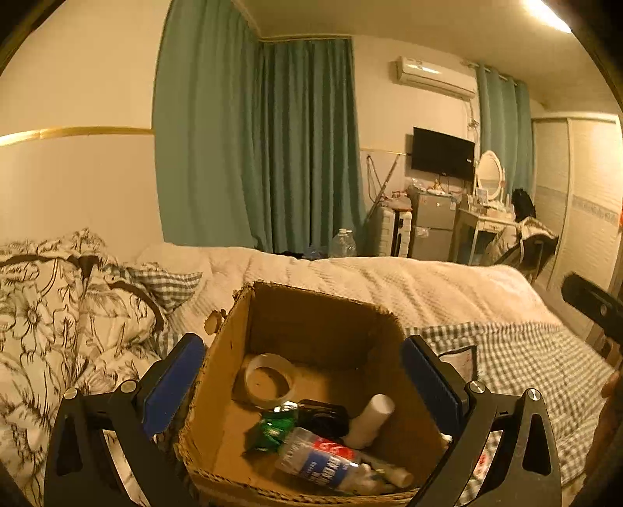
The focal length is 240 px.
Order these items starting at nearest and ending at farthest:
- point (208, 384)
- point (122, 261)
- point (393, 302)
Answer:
point (208, 384) < point (393, 302) < point (122, 261)

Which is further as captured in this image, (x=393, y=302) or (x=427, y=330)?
(x=393, y=302)

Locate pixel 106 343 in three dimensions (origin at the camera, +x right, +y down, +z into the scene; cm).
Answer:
(-22.7, 8.8, 19.9)

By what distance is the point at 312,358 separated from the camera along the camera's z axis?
387 mm

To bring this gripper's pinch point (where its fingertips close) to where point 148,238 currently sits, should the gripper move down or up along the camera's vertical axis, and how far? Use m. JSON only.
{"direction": "up", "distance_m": 0.141}

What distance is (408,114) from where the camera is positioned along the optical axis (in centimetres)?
181.4

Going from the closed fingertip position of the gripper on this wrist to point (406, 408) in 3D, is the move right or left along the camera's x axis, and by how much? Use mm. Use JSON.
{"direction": "right", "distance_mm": 124}

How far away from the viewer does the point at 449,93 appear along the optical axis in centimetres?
161.1

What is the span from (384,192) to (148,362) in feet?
7.613

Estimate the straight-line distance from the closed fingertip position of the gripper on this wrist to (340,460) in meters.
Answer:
0.194

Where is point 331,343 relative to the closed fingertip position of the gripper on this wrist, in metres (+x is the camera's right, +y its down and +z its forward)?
(0.047, 0.086, 0.238)

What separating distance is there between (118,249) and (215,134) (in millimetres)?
988

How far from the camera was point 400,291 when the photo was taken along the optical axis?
0.552m

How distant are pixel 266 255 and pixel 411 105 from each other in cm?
220.1

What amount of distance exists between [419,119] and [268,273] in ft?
7.368

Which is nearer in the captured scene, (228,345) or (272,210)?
(228,345)

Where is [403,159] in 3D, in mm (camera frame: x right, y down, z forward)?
(981, -1038, 2008)

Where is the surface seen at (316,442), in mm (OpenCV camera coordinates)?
(17, 196, 217)

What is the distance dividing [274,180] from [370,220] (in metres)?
1.024

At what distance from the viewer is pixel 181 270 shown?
0.635 meters

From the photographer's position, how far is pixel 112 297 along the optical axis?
9.54 inches

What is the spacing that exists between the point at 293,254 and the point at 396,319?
85.50 inches

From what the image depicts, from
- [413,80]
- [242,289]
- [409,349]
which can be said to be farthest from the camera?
[413,80]

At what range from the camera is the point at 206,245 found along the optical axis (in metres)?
1.277

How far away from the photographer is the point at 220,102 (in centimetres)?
120.4

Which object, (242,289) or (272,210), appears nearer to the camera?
(242,289)

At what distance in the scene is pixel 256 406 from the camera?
300 millimetres
